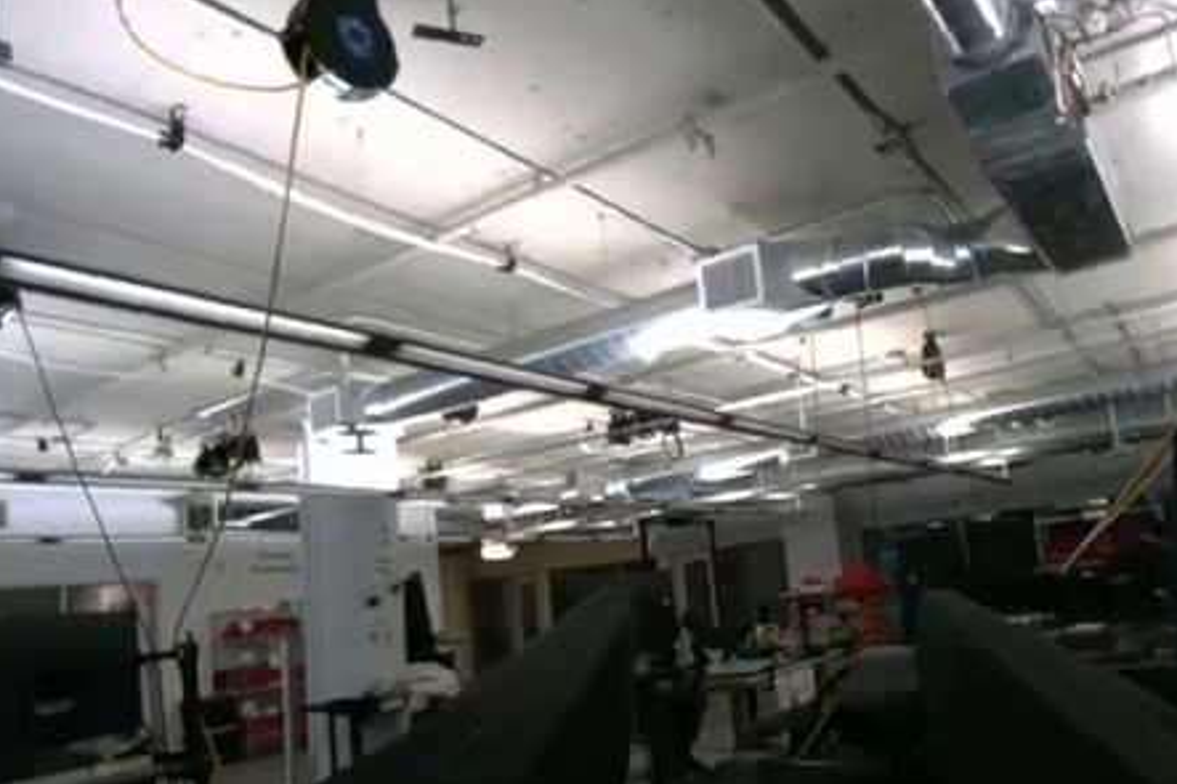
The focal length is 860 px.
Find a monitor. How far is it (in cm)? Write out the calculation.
Pixel: (30, 676)
Endpoints: (26, 614), (34, 752)
Span in the image = sqrt((34 - 26)^2 + (752 - 614)^2) = 138 px
Real span: about 41.7 cm
Depth = focal length * real span / span in the image = 860 * 41.7 / 138 = 259.9 cm
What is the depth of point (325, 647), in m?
4.931
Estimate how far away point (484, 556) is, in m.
5.360
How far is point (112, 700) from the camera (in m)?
2.801
